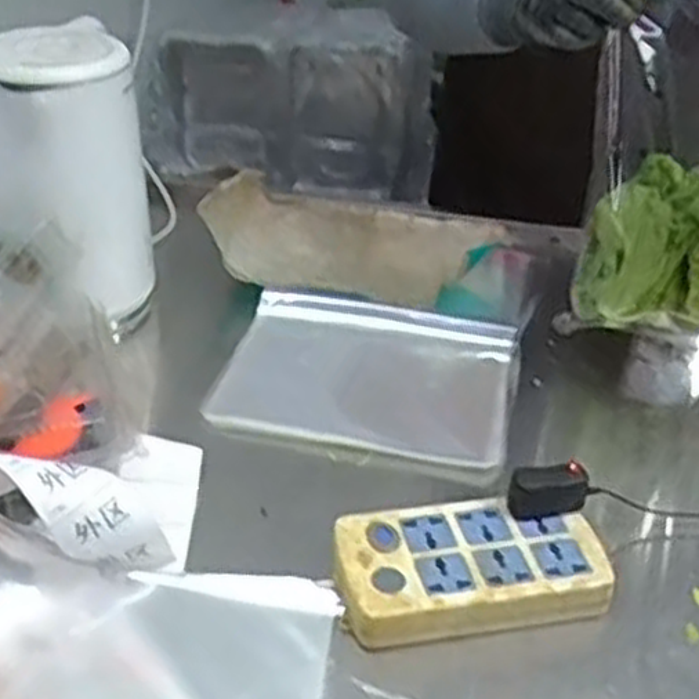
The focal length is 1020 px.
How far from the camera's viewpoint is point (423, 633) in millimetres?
656

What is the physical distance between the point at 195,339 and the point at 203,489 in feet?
0.79

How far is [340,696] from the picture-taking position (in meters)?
0.62

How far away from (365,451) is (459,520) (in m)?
0.13

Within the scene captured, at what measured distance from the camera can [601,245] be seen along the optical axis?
87.6 centimetres

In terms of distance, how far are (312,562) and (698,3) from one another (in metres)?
0.58

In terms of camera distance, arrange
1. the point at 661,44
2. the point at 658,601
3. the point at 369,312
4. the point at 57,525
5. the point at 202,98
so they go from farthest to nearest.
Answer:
the point at 202,98 > the point at 369,312 > the point at 661,44 > the point at 658,601 > the point at 57,525

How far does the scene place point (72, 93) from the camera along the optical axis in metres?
0.82

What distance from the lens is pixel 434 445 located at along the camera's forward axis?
32.83 inches

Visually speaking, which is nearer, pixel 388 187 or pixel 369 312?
pixel 369 312

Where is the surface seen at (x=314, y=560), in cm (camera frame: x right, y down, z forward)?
(-2.5, 15.1, 73.3)

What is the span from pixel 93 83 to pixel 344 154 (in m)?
0.60

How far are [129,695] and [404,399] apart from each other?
363mm

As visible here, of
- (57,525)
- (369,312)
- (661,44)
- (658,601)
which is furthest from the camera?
(369,312)

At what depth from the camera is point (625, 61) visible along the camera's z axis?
0.85m

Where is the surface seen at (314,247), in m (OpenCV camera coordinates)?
(-0.038, -0.111, 1.106)

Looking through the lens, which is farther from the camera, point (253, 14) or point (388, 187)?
point (253, 14)

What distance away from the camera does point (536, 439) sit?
34.84 inches

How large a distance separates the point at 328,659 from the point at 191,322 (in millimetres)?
445

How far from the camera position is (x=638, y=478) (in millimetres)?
864

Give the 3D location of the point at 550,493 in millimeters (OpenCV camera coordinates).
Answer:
(143, 103, 725)

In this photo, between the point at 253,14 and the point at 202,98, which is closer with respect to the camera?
the point at 202,98

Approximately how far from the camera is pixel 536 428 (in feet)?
2.93
